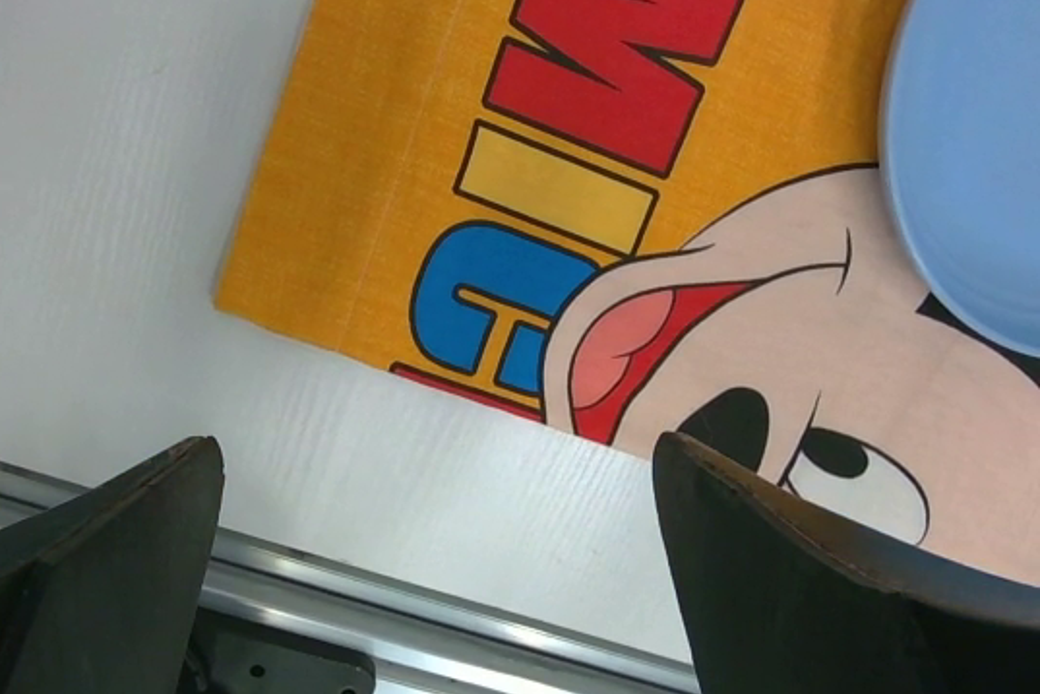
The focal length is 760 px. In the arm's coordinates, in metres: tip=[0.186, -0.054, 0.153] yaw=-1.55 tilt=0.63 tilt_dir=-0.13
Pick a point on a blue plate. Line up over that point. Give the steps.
Blue plate: at (959, 115)
Spot straight below the gripper: (398, 318)
Offset right in the image ≈ 0.207 m
Offset up in the image ≈ 0.073 m
Image right, in the arm's axes = (cos(yaw), sin(yaw)) = (cos(-1.55), sin(-1.55)) = (0.021, -1.000)
Image up, in the arm's axes = (-sin(yaw), cos(yaw)) = (1.000, 0.021)
Move = offset right · image right + offset up · image up = 0.207 · (0.021, -1.000) + 0.073 · (1.000, 0.021) = (0.077, -0.205) m
New position = tip + move = (0.186, -0.054) + (0.077, -0.205) = (0.263, -0.259) m
Length of the move = √(0.077² + (-0.205)²) = 0.219 m
Lined up before moving (within 0.02 m)? 0.219 ≥ 0.02, so no
